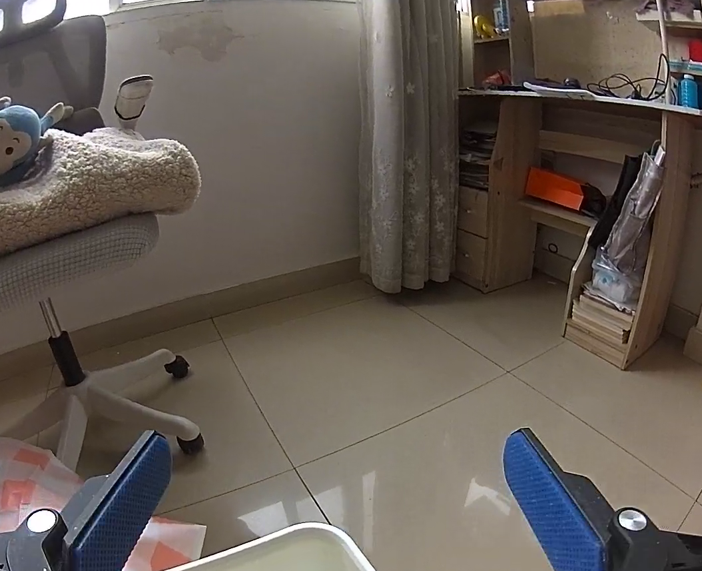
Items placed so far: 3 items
Query: Looking at this photo, what's the depth of the spot at [296, 158]? Use metres.
Result: Approximately 1.36 metres
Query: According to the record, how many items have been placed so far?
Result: So far, 3 items have been placed.
Query: The wooden desk shelf @ [593, 205] vs the spot at [514, 226]: is the first one farther from the camera? Write 1 for yes and 0 for no.
Result: 0
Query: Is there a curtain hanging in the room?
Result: Yes, there is.
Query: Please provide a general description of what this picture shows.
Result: The picture shows a room with a glossy tiled floor, an office chair holding a fleecy covering and a blue plush toy, a patterned curtain and a wooden desk, with two blue gripper fingers in the foreground.
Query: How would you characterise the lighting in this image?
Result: Moderate indoor daylight.
